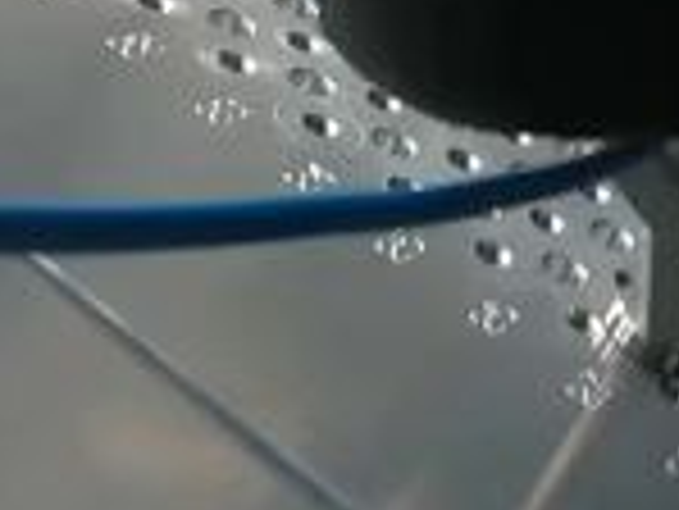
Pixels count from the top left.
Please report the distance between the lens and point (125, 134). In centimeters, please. Looks like 22.9 cm.
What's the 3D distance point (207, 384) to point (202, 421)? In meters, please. I get 0.007 m.
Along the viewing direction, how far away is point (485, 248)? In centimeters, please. Roughly 24.1 cm from the viewpoint.
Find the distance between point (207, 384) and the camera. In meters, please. That's 0.190 m.
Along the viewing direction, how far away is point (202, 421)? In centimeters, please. The camera is 18.5 cm from point (202, 421).
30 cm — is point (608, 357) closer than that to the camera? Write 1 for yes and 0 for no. 1
